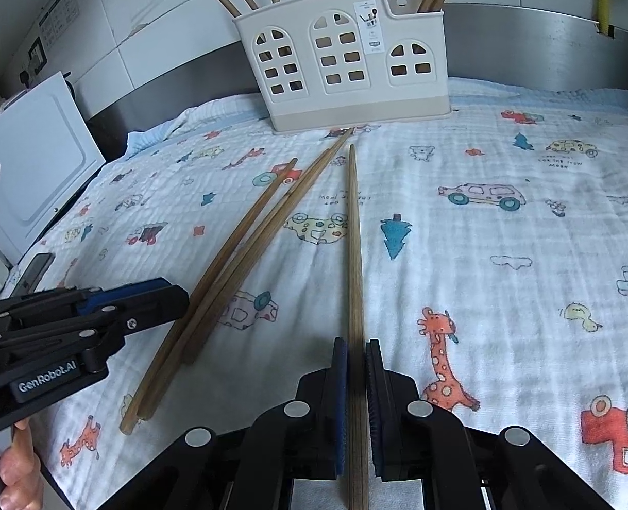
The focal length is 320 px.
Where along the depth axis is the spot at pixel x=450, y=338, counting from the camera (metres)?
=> Its depth is about 0.12 m.
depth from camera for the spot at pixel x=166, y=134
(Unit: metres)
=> Its depth is about 0.49 m.
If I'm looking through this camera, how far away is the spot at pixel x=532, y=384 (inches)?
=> It's roughly 4 in from the lens.
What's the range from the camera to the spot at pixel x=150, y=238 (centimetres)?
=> The depth is 26 cm.
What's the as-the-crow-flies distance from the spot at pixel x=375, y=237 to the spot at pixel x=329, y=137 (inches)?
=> Approximately 6 in.
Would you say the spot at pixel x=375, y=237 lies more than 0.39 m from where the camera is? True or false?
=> False
